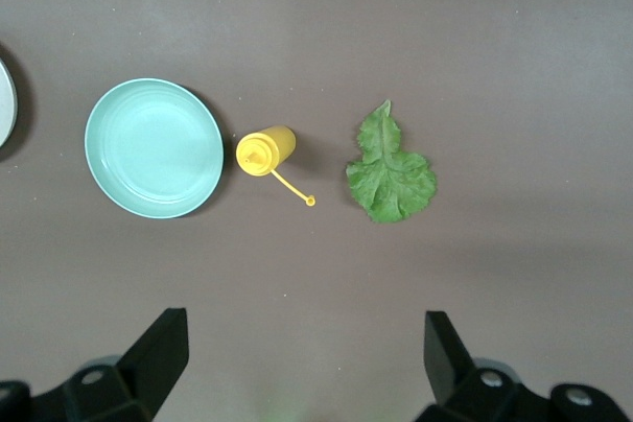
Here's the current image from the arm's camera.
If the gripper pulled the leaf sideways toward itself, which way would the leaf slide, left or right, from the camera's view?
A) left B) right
A
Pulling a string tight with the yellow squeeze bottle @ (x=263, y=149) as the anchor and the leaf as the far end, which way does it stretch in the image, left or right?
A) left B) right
B
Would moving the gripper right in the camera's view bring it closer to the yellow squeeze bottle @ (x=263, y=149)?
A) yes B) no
B
